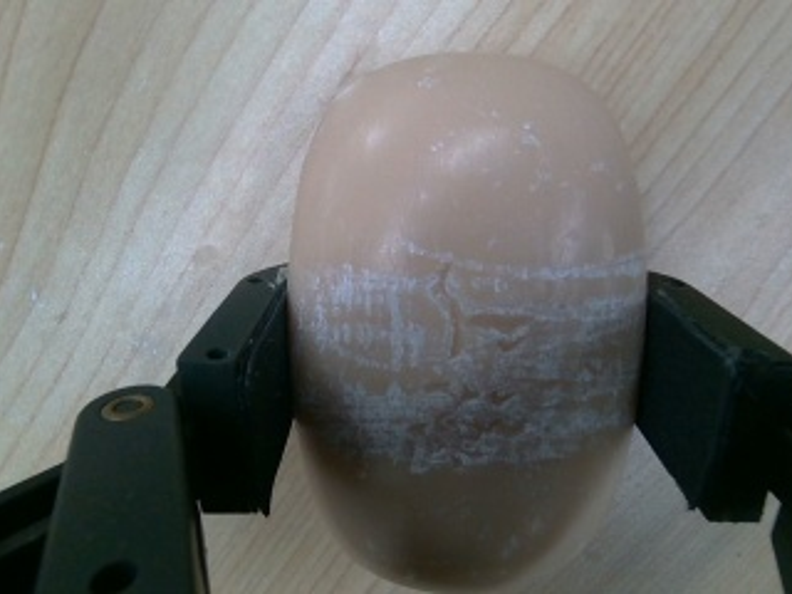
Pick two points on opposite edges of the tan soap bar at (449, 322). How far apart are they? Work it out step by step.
Actual size ~ 4.9 cm
Opposite edges: (290, 322), (642, 322)
Size in the image = 642 - 290 = 352 px
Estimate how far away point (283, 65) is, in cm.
9.8
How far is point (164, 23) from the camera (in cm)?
9.8
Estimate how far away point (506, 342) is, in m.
0.07
